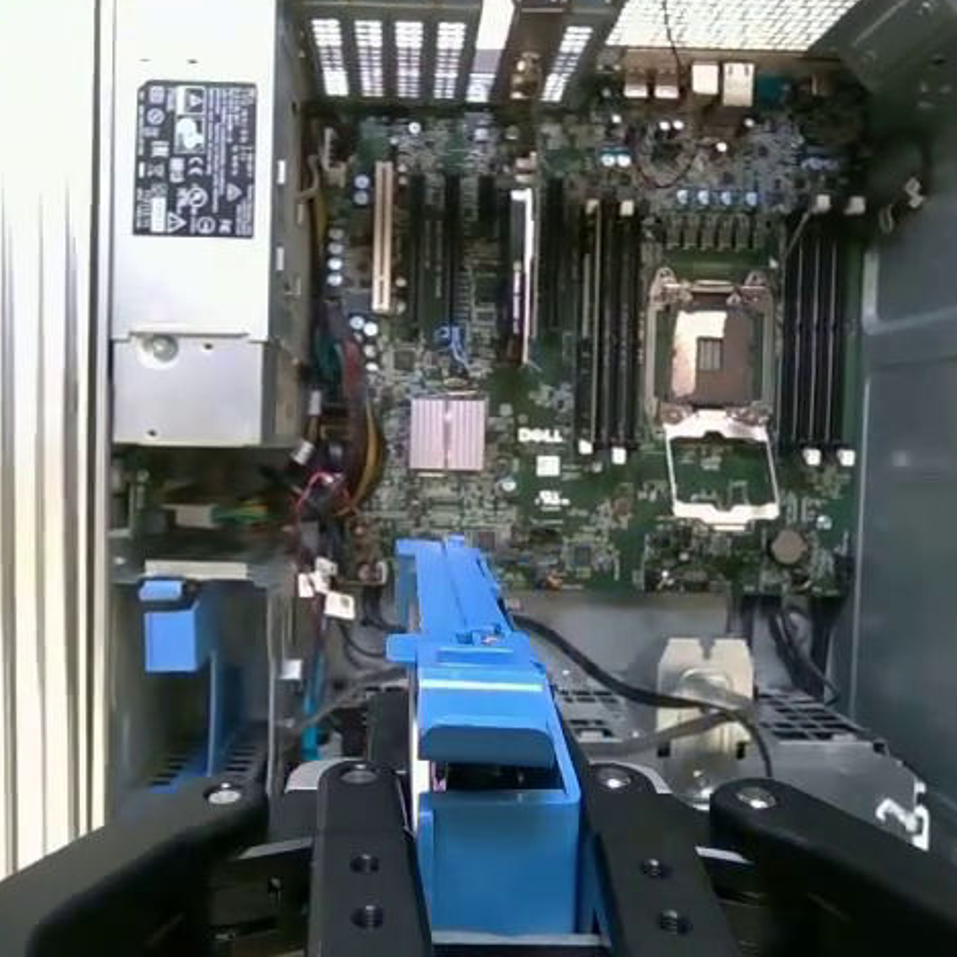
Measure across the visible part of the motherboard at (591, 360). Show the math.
Physical size ≈ 29.5 cm
Endpoints: (588, 587), (596, 96)
Size in pixels = √((596 − 588)² + (587 − 96)²) = 491 px
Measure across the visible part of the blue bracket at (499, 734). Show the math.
Physical size ≈ 2.1 cm
Endpoints: (418, 747), (562, 724)
Size in pixels = √((562 − 418)² + (747 − 724)²) = 146 px
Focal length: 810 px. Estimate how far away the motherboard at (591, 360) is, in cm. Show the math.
Depth = focal length × physical size ÷ size in pixels = 810 × 29.5 ÷ 491 = 48.7 cm
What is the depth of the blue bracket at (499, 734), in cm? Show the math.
Depth = focal length × physical size ÷ size in pixels = 810 × 2.1 ÷ 146 = 11.7 cm
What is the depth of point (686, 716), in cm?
41.1
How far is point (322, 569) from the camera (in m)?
0.443
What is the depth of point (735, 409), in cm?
48.6
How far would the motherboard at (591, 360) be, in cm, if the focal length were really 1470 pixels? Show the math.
Depth = focal length × physical size ÷ size in pixels = 1470 × 29.5 ÷ 491 = 88.3 cm
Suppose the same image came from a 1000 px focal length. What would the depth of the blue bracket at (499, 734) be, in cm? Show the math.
Depth = focal length × physical size ÷ size in pixels = 1000 × 2.1 ÷ 146 = 14.4 cm
